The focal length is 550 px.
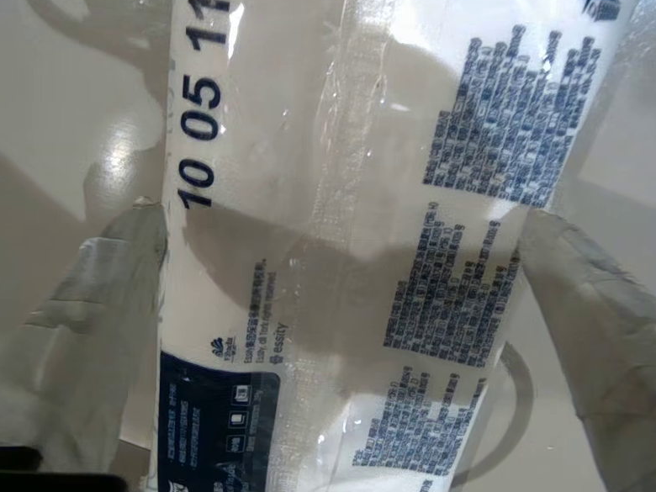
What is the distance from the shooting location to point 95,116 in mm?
180

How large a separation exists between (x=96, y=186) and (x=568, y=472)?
8.38 inches

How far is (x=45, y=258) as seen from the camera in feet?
0.665

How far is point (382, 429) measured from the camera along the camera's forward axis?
0.189 m

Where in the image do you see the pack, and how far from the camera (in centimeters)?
[346, 260], 16.5 centimeters

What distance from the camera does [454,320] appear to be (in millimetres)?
174

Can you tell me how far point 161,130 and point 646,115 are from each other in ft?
0.488

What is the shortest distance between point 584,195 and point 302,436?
0.391 ft

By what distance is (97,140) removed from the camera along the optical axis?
0.183 meters

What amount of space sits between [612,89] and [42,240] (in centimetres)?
19.9

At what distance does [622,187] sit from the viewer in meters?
0.174

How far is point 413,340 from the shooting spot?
17.7 centimetres

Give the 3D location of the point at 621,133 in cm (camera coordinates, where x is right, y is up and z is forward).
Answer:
(8.7, 3.4, 16.8)

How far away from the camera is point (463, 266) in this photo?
0.535 ft

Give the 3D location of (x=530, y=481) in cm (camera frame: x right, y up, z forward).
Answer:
(8.2, -9.6, 22.6)
